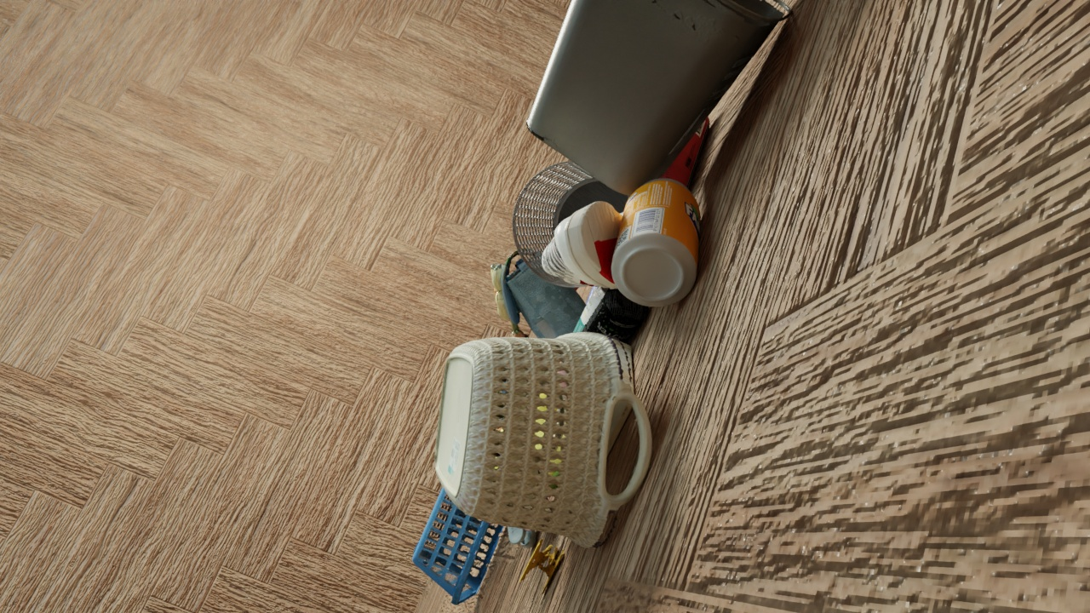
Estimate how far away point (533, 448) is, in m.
0.90
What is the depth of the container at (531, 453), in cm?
71.0
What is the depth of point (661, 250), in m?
0.73
